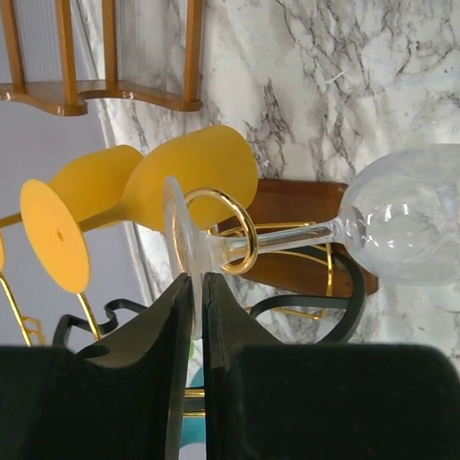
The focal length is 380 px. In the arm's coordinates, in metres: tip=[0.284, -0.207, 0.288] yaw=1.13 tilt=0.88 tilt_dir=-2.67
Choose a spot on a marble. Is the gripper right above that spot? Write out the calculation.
Marble: at (330, 85)
Spot straight below the gripper: (417, 172)
Gap right in the image ~ -0.091 m
Gap up in the image ~ 0.072 m
Image right, in the arm's axes = (cos(yaw), sin(yaw)) = (cos(1.13), sin(1.13)) = (0.427, 0.904)
Image up, in the arm's axes = (-sin(yaw), cos(yaw)) = (-0.904, 0.427)
Move = gap right * image right + gap up * image up = -0.091 * (0.427, 0.904) + 0.072 * (-0.904, 0.427) = (-0.104, -0.052) m
New position = tip + move = (0.284, -0.207) + (-0.104, -0.052) = (0.180, -0.259) m
Length of the move = sqrt((-0.104)**2 + (-0.052)**2) = 0.116 m
Lined up (within 0.02 m)? 0.116 >= 0.02, so no
